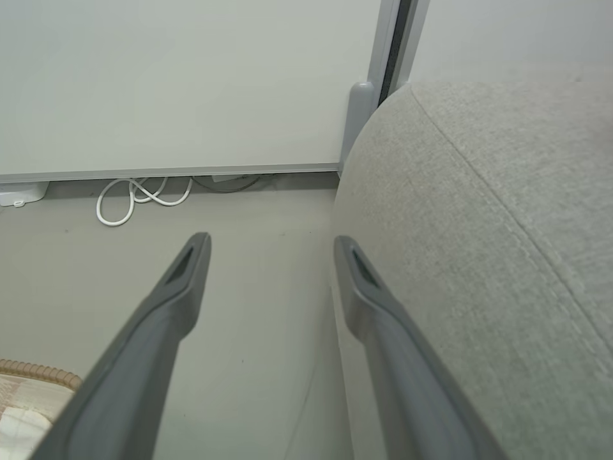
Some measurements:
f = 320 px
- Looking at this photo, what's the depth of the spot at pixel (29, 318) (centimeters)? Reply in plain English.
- The distance from the camera to the spot at pixel (29, 318) is 42.9 centimeters.
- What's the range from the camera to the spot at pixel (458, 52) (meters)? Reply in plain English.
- The spot at pixel (458, 52) is at a depth of 0.526 meters.
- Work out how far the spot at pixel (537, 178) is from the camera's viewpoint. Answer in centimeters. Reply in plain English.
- Looking through the camera, the spot at pixel (537, 178) is about 15.1 centimeters away.
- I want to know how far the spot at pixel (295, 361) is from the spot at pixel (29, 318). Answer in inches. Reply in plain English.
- The spot at pixel (295, 361) and the spot at pixel (29, 318) are 16.2 inches apart.
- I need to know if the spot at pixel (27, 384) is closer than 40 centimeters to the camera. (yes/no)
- yes
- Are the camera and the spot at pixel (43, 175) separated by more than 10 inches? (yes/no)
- yes
